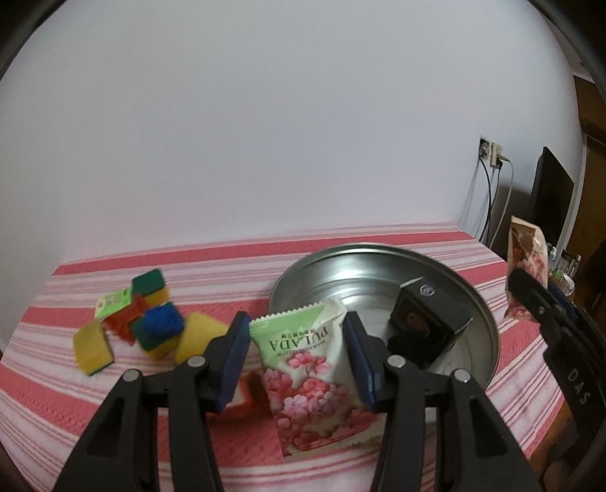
I'm trying to figure out if the spot at x=331, y=306 or the spot at x=283, y=206 is closer to the camera. Which?
Answer: the spot at x=331, y=306
How far does the spot at x=331, y=306 sit from the spot at x=330, y=82?
Answer: 43.6 cm
What's the camera's distance to the spot at x=238, y=299?
Answer: 32.1 cm
For this image, determine the depth of the spot at x=191, y=305.
Answer: 30.3 cm
Of the spot at x=448, y=176 and the spot at x=394, y=318, which is a longer way from the camera?
Answer: the spot at x=448, y=176
In the actual world, the spot at x=394, y=318 is how far from the spot at x=448, y=176?
Answer: 52.0 cm
Guess how far the spot at x=330, y=82 is from the lens.
Answer: 35.4 cm
What's the spatial distance between the spot at x=283, y=206 and the spot at x=238, y=299?
Answer: 23.5 cm
